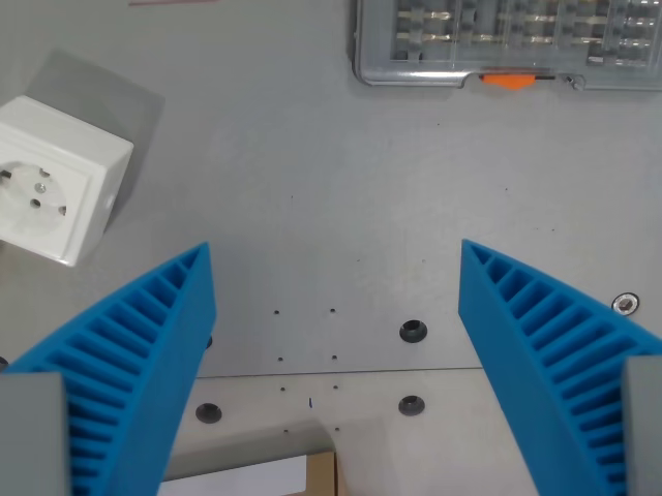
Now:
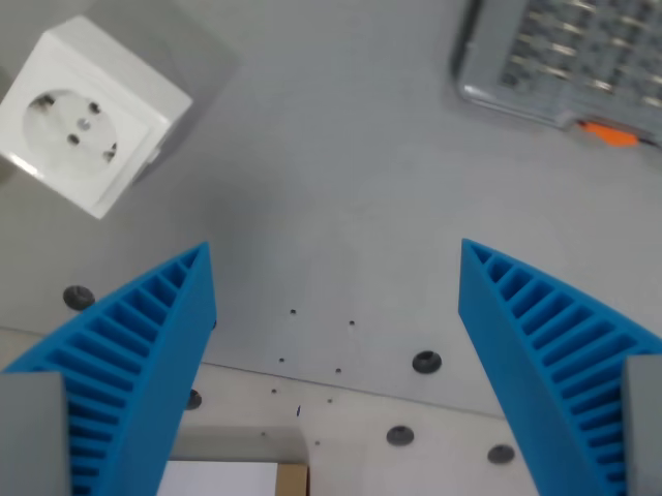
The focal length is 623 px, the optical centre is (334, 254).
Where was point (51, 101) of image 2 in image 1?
[8, 175]
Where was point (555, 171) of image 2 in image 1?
[476, 126]
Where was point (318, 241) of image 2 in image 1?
[279, 242]
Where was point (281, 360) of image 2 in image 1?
[280, 359]
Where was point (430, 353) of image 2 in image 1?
[416, 323]
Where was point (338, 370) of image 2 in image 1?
[334, 357]
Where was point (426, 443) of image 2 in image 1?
[436, 407]
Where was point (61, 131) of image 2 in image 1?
[23, 198]
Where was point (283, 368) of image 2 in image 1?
[284, 366]
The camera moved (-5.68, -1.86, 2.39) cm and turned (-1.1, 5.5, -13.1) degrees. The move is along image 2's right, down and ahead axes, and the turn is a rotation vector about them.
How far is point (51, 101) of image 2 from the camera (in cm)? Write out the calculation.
Match in image 1: (8, 175)
Lens distortion: small
Without the rotation = (8, 175) rotated by (1.1, -5.5, 13.1) degrees = (-43, 75)
Parallax in x = -43 - 51 = -94 px
Pixels from centre = -43 - 334 = -377 px
Depth = (focal length * move right - pixels from centre * move ahead) / parallax = (623 * (-5.68) - (-377) * 2.39) / (-94) = (-3538.64 - (-901.03)) / (-94) = -2637.61 / (-94) = 28.1 cm
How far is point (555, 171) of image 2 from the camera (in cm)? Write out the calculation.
Match in image 1: (476, 126)
Lens distortion: small
Without the rotation = (476, 126) rotated by (1.1, -5.5, 13.1) degrees = (441, 144)
Parallax in x = 441 - 555 = -114 px
Pixels from centre = 441 - 334 = 107 px
Depth = (focal length * move right - pixels from centre * move ahead) / parallax = (623 * (-5.68) - 107 * 2.39) / (-114) = (-3538.64 - 255.73) / (-114) = -3794.37 / (-114) = 33.3 cm
